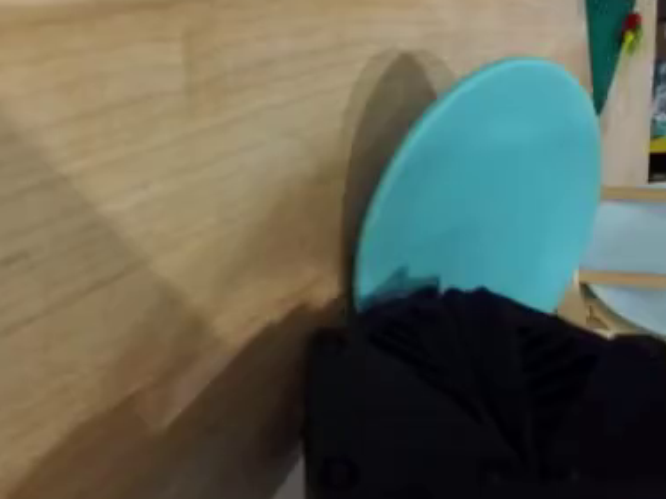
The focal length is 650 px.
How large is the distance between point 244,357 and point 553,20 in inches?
11.41

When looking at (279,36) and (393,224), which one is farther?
(393,224)

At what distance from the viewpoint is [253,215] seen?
0.15m

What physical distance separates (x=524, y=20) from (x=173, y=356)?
25.5cm

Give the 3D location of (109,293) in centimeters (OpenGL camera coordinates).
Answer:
(-4.0, -0.8, -11.2)

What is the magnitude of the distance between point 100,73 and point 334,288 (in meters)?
0.10

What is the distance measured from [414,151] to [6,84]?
122 millimetres

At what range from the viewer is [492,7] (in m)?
0.27

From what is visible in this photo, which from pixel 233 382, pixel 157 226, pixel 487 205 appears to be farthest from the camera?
pixel 487 205

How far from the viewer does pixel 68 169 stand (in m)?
0.10

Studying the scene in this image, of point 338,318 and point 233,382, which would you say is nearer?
point 233,382

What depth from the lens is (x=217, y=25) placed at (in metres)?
0.13

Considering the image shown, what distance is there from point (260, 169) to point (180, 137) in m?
0.03

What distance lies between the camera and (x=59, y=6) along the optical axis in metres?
0.10

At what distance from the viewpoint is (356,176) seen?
18.0 centimetres

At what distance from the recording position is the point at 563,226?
0.749 ft

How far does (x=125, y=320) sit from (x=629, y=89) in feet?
1.97

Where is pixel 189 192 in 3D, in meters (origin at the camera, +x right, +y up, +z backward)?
(-0.029, 0.011, -0.128)

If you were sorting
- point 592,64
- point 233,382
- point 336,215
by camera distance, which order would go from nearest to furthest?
1. point 233,382
2. point 336,215
3. point 592,64

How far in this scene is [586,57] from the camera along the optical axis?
0.44m

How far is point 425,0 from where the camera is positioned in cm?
21.6

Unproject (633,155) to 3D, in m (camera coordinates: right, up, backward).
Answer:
(0.292, 0.092, -0.655)

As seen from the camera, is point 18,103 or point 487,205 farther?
point 487,205
